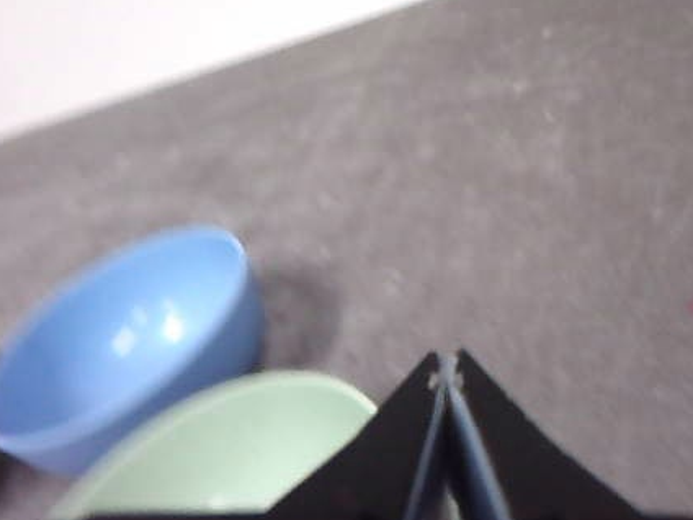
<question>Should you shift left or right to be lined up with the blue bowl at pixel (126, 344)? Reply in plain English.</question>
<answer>It's left for the blue bowl at pixel (126, 344).</answer>
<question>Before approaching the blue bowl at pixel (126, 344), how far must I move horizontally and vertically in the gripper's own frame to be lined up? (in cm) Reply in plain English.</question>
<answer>In the gripper's own frame, pointing the fingers straight at the blue bowl at pixel (126, 344) calls for a shift of 17.3 centimetres to the left and 13.1 centimetres down.</answer>
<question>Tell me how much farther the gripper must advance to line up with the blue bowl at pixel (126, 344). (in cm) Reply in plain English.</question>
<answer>The blue bowl at pixel (126, 344) is 23.6 centimetres ahead.</answer>
